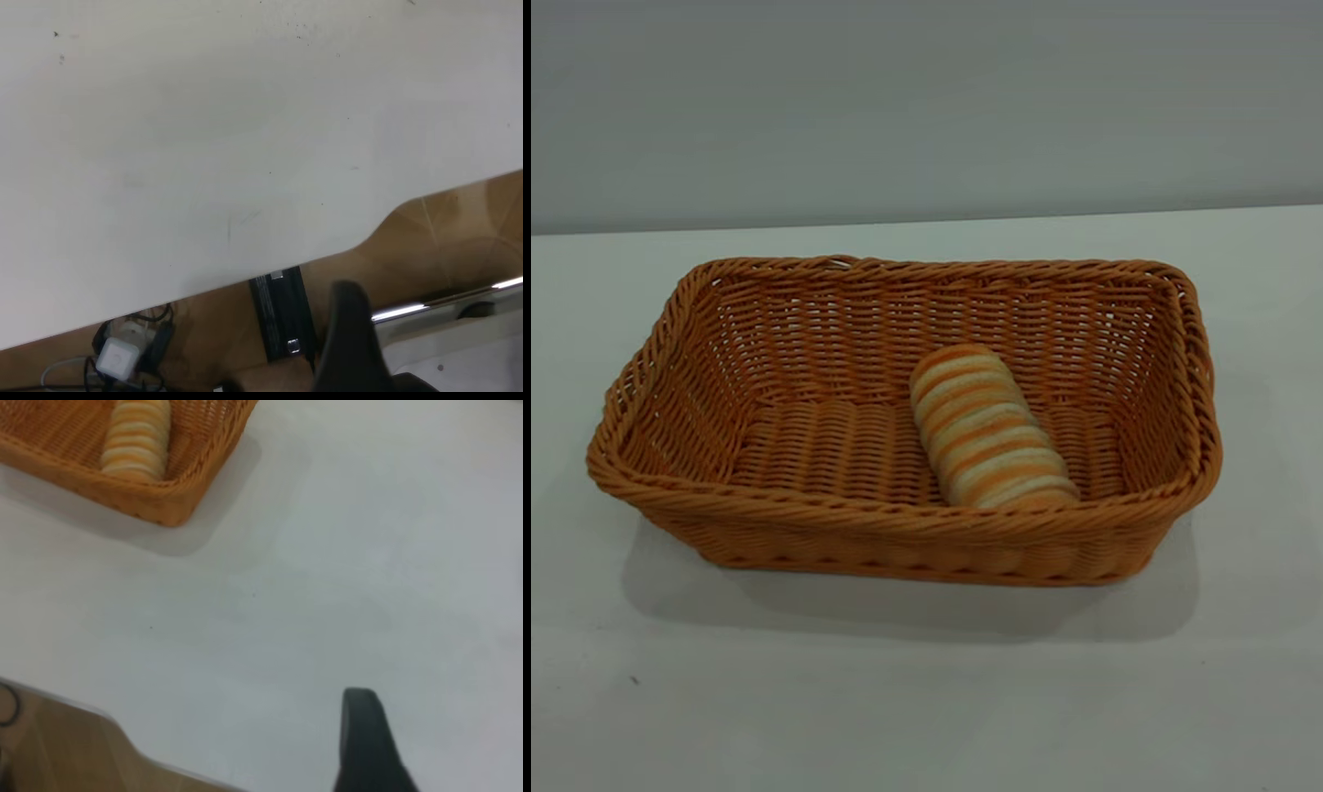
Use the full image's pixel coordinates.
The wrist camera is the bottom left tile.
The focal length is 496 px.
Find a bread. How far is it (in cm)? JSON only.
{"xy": [138, 437], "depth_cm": 51.3}
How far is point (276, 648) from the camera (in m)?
0.456
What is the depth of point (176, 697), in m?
0.425
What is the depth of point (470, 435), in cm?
62.9
